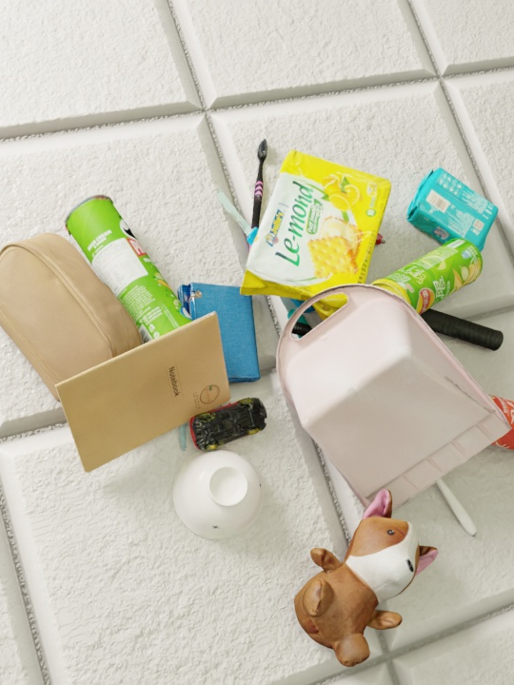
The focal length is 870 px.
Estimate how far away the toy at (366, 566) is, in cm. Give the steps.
Opposite edges: (411, 526), (305, 632)
True span parallel to the image plane ≈ 18.7 cm
Span in pixels = sqrt((411 - 305)^2 + (632 - 526)^2) = 150 px
Distance from the camera = focal length * true span / span in pixels = 870 * 18.7 / 150 = 108.5 cm
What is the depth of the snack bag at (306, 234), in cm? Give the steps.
Opposite edges: (335, 164), (295, 299)
True span parallel to the image plane ≈ 19.3 cm
Span in pixels = sqrt((335 - 295)^2 + (299 - 164)^2) = 141 px
Distance from the camera = focal length * true span / span in pixels = 870 * 19.3 / 141 = 119.1 cm
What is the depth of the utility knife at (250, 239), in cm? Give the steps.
Opposite edges: (218, 191), (306, 320)
True span parallel to the image plane ≈ 21.9 cm
Span in pixels = sqrt((306 - 218)^2 + (320 - 191)^2) = 156 px
Distance from the camera = focal length * true span / span in pixels = 870 * 21.9 / 156 = 122.1 cm
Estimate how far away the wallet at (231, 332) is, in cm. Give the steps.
Opposite edges: (230, 285), (230, 382)
True span parallel to the image plane ≈ 12.9 cm
Span in pixels = 382 - 285 = 97 px
Distance from the camera = focal length * true span / span in pixels = 870 * 12.9 / 97 = 115.7 cm
